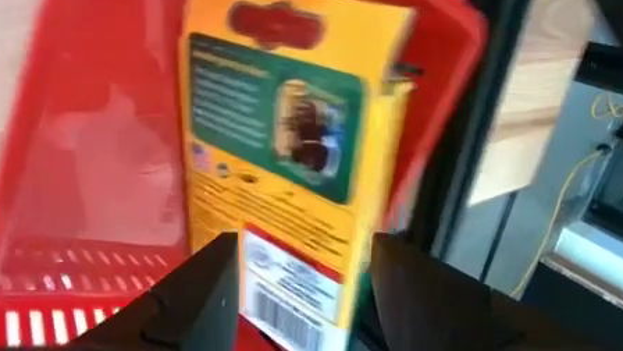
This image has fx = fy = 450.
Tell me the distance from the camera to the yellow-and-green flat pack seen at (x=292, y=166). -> approximately 13.0 cm
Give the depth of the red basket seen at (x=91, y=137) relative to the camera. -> approximately 13.9 cm
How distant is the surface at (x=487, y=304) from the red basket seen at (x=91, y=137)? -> approximately 12.3 cm
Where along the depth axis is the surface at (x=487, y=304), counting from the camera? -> approximately 7.2 cm
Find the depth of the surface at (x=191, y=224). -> approximately 17.3 cm
